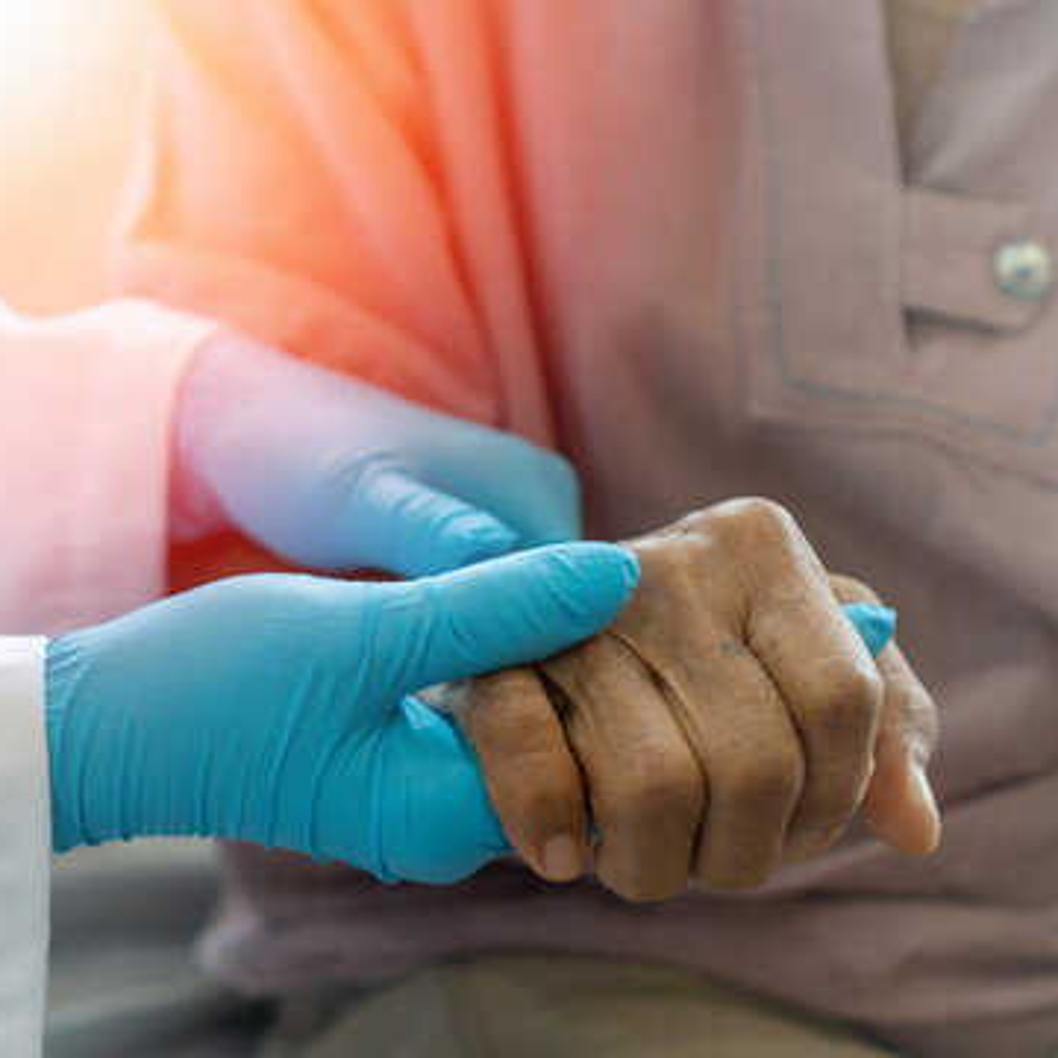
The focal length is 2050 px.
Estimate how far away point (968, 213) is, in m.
0.596
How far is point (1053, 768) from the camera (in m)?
0.641
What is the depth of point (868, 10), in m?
0.586
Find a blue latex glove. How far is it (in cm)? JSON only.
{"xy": [307, 709], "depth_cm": 50.1}
